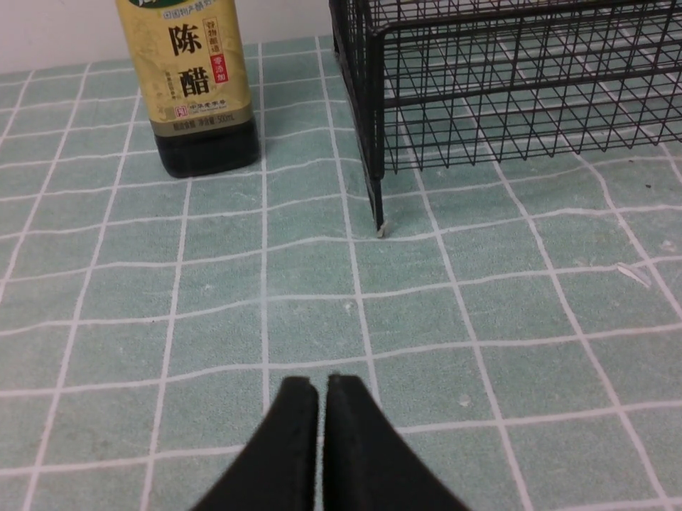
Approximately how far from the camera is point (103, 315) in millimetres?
312

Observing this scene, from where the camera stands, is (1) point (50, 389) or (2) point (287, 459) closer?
(2) point (287, 459)

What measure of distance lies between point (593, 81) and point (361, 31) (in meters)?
0.14

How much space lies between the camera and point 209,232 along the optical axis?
14.04 inches

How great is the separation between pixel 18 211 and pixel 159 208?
8.9 cm

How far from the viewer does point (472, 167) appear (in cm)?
38.3

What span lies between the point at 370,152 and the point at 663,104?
22.3 cm

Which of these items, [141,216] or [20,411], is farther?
[141,216]

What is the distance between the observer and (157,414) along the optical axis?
0.27m

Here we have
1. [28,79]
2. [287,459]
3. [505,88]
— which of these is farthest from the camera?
[28,79]

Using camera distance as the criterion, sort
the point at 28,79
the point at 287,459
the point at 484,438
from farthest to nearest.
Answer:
1. the point at 28,79
2. the point at 484,438
3. the point at 287,459

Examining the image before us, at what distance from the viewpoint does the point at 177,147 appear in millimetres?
384

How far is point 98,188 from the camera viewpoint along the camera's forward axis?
397 millimetres

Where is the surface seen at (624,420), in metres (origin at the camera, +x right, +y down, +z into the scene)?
(0.109, 0.064, 0.254)

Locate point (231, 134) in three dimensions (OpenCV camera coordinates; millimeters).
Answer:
(-66, -73, 386)

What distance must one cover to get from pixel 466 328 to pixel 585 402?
0.186 feet

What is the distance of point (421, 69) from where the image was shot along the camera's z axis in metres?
0.45

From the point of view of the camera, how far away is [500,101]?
17.09 inches

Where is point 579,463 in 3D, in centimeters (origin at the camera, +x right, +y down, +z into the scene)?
(8.7, 7.7, 24.1)

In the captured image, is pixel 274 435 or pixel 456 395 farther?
pixel 456 395

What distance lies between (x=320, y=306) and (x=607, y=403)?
0.422 ft

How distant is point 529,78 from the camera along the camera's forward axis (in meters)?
0.45

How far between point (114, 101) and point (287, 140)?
0.496 feet
